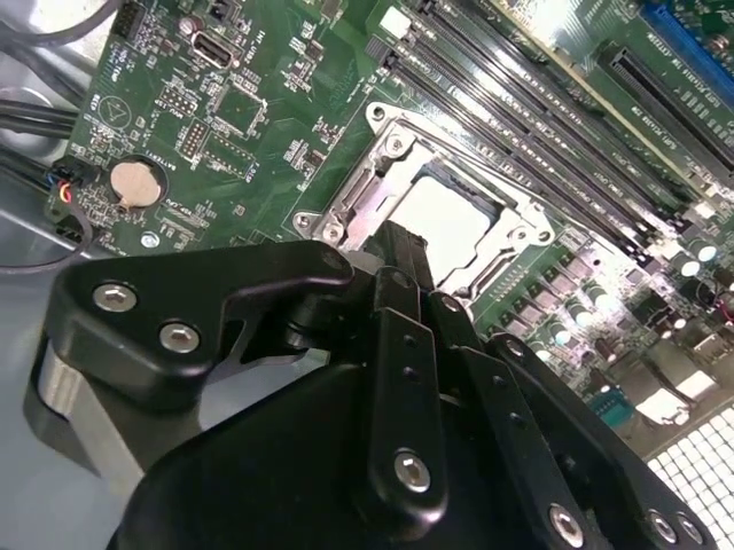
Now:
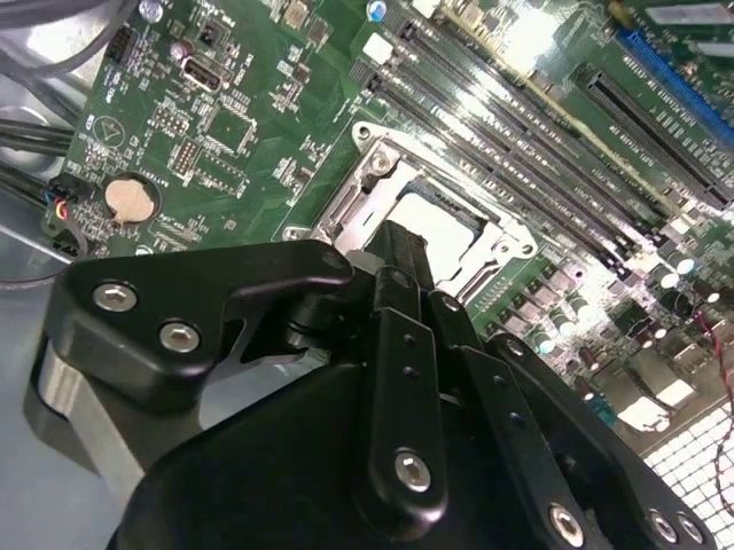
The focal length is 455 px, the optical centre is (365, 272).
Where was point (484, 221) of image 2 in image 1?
[501, 207]
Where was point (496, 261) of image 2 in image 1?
[512, 249]
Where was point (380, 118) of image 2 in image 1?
[395, 98]
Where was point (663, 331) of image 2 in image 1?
[682, 321]
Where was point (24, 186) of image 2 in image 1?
[26, 170]
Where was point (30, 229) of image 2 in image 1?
[33, 215]
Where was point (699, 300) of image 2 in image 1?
[720, 289]
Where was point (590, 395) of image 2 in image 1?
[606, 388]
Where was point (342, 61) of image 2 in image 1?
[357, 37]
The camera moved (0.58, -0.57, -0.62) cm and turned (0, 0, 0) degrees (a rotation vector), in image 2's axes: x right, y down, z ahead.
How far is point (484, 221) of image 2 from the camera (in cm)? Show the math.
Match in image 1: (501, 207)
Lens distortion: small
Without the rotation = (501, 207) rotated by (0, 0, 0) degrees = (501, 207)
Disparity in x = 501 − 484 = 17 px
Pixels from centre = 501 − 365 = 136 px
Depth = (focal length × move right − pixels from centre × move ahead) / disparity = (455 × 0.58 − 136 × (-0.62)) / 17 = (263.9 − (-84.32)) / 17 = 348.22 / 17 = 20.5 cm
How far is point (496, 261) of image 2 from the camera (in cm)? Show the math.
Match in image 1: (512, 249)
Lens distortion: small
Without the rotation = (512, 249) rotated by (0, 0, 0) degrees = (512, 249)
Disparity in x = 512 − 496 = 16 px
Pixels from centre = 512 − 365 = 147 px
Depth = (focal length × move right − pixels from centre × move ahead) / disparity = (455 × 0.58 − 147 × (-0.62)) / 16 = (263.9 − (-91.14)) / 16 = 355.04 / 16 = 22.2 cm
